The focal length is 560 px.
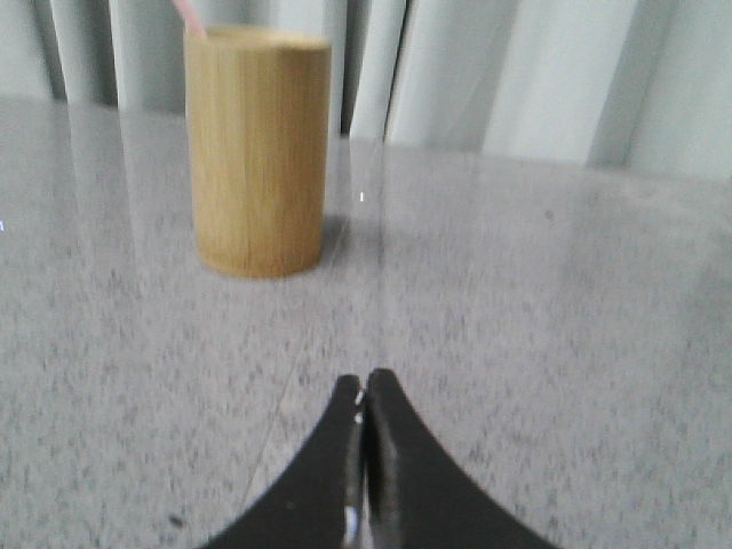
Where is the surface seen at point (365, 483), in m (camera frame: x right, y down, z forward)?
(0.001, 0.036, 0.091)

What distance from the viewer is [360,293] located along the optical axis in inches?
13.02

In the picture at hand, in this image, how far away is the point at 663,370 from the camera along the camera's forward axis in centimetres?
28.8

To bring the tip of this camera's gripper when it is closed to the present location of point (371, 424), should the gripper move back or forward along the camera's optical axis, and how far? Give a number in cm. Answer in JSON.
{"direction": "back", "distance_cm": 2.6}

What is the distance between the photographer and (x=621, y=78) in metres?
0.600

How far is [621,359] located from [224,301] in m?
0.212

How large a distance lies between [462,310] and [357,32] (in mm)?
422

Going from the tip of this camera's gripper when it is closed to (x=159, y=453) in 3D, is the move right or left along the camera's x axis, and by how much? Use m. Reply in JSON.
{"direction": "left", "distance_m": 0.078}

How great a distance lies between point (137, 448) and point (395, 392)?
14.7 cm

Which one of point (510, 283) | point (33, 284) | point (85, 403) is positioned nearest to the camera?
point (85, 403)

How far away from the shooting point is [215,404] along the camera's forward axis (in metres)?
0.235

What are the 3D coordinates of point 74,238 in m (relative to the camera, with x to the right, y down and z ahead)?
(-0.182, -0.015, 0.360)

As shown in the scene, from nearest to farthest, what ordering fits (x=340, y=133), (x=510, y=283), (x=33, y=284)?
(x=33, y=284) → (x=510, y=283) → (x=340, y=133)

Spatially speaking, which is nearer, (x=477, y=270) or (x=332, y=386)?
(x=332, y=386)

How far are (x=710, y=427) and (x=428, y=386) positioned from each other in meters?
0.125

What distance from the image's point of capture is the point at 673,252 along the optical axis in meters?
0.433

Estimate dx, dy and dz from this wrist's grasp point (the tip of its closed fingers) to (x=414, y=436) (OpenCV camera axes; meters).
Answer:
(0.005, -0.005, -0.030)

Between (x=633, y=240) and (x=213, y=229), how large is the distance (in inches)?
12.76

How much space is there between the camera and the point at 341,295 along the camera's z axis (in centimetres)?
32.6

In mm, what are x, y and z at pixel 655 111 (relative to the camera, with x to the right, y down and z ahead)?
(326, -166, 631)

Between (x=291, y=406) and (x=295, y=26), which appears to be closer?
(x=291, y=406)

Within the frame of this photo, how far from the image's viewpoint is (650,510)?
0.676 ft

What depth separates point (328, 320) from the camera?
301 mm

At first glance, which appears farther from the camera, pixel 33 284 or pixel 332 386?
pixel 33 284

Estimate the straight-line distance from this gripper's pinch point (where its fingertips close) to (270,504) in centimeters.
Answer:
4.9

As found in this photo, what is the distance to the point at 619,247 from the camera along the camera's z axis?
43.3cm

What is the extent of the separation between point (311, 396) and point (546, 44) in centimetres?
51.2
